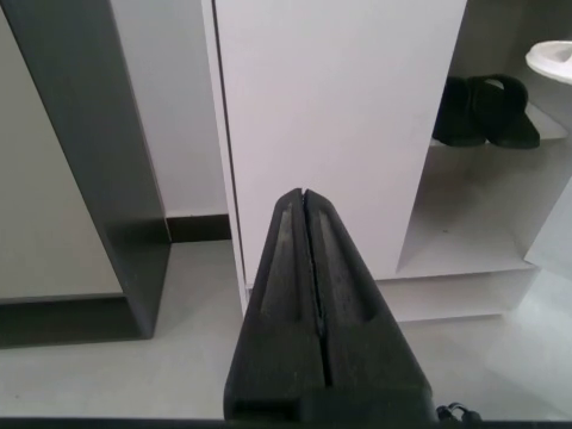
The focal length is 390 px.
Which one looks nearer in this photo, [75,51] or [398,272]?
[75,51]

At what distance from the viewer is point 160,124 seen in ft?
1.797

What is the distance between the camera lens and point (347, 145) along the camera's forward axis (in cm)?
36.1

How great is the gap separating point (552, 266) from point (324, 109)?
347mm

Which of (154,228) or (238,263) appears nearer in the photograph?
(238,263)

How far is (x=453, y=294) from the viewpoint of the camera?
55.0 cm

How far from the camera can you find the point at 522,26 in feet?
1.633

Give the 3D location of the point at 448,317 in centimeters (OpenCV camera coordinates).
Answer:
(22.3, 14.2, 54.2)

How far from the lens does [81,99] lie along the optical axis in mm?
367

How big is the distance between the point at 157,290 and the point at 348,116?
1.275ft

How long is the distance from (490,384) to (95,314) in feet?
1.692

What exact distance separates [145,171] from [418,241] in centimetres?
39.1

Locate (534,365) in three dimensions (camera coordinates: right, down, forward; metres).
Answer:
(0.321, 0.195, 0.513)

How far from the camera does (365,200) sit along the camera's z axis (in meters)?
0.403

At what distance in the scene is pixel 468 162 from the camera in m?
0.620

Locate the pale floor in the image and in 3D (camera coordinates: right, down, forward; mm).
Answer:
[190,356], at (-128, 190, 515)

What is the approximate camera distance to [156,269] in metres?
0.574

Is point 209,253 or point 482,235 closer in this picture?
point 482,235
